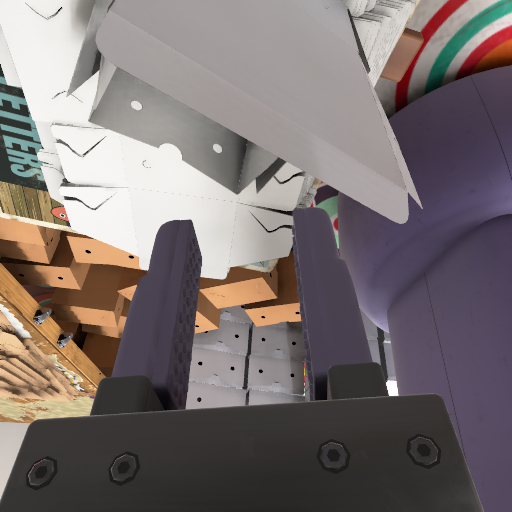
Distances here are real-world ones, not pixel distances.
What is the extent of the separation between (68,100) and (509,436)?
46.5 centimetres

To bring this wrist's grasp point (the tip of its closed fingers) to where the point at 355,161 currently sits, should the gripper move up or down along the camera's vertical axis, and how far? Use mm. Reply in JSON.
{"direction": "up", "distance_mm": 25}

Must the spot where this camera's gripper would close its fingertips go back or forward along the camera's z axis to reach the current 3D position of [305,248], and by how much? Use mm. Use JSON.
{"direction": "back", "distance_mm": 20}

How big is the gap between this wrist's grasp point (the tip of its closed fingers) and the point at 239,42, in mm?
69

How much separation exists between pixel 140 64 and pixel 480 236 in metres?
0.44

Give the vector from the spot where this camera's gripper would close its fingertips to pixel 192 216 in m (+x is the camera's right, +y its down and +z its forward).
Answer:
(-0.065, -0.036, 0.326)

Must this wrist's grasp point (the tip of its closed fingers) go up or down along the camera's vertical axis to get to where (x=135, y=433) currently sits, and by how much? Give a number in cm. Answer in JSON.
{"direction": "down", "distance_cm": 3.5}

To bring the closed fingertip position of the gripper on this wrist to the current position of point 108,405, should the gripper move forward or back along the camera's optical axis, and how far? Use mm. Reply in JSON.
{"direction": "back", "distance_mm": 50}

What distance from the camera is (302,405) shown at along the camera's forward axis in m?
0.07

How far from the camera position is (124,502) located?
0.06 meters

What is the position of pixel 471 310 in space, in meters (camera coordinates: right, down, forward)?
(0.222, 0.056, 0.435)

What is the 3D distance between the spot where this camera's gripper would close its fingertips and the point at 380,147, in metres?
0.07

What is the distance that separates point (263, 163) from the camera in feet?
1.01

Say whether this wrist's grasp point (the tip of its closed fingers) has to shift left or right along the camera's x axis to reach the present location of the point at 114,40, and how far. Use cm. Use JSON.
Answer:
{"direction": "left", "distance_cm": 3.2}

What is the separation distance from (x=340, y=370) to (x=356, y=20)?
0.921ft

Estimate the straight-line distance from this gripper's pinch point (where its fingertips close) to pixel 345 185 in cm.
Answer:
3.6

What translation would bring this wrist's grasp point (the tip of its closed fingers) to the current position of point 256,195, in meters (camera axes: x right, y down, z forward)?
(0.004, -0.054, 0.294)

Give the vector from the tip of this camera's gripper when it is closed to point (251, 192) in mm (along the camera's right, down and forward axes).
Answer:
(-1, -57, 292)

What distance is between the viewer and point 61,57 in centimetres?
31.9

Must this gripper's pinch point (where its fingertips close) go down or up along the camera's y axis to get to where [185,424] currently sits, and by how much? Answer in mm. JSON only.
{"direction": "down", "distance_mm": 34}
